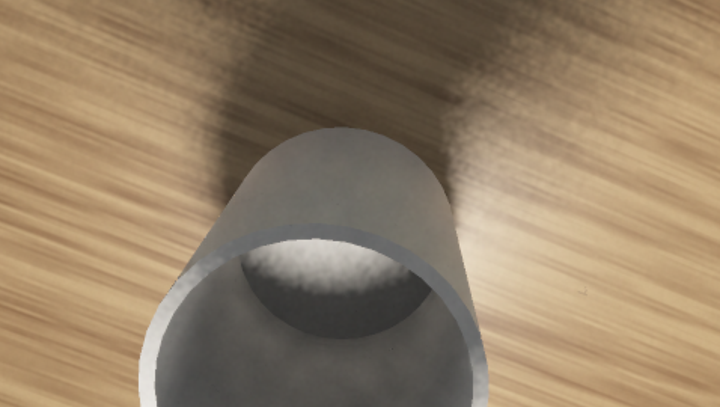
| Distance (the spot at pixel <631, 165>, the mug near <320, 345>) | 10.5 centimetres |
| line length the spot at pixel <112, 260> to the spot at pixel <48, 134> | 4.0 centimetres |
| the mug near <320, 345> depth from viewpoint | 26.8 centimetres |
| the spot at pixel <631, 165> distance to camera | 26.2 centimetres |
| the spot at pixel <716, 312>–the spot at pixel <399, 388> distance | 10.8 centimetres |
